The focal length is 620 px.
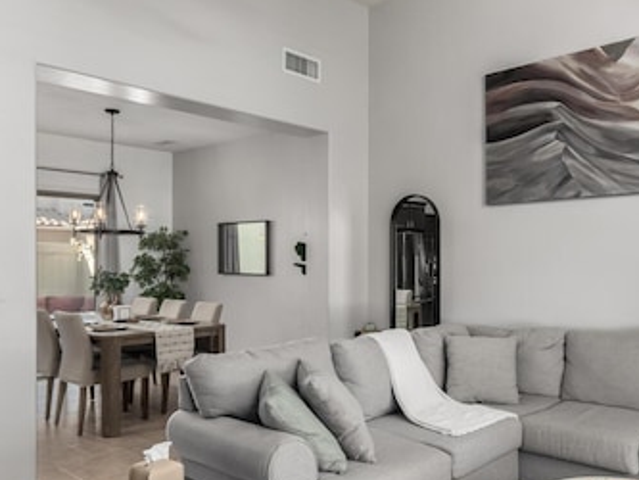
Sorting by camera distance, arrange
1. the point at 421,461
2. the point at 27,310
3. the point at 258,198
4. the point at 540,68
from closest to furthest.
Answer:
the point at 421,461, the point at 27,310, the point at 540,68, the point at 258,198

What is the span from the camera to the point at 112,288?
7782 millimetres

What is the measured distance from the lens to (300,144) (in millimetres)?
6666

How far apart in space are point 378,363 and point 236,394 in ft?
2.95

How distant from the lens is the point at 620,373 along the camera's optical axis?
331 centimetres

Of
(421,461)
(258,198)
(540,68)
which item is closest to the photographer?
(421,461)

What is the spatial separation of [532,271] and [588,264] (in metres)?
0.41

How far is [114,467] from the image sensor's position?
3.92m

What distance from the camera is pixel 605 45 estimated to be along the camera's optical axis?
3854 millimetres

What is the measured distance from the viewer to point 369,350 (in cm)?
331

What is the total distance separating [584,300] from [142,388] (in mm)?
3523

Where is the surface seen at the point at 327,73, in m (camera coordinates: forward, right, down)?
(5.10, 0.08, -1.34)

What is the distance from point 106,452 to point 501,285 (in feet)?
9.67

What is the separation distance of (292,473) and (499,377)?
177 cm

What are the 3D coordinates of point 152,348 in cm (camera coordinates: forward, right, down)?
(527, -136, 91)

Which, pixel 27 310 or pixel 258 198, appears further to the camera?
pixel 258 198

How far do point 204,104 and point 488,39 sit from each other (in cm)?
210

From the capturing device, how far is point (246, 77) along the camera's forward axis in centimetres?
453

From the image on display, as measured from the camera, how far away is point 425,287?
15.9ft

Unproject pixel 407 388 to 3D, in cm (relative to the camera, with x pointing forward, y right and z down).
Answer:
(331, 49, 82)

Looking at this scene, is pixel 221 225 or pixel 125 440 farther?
pixel 221 225

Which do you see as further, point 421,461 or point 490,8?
point 490,8

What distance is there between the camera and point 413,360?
11.4ft
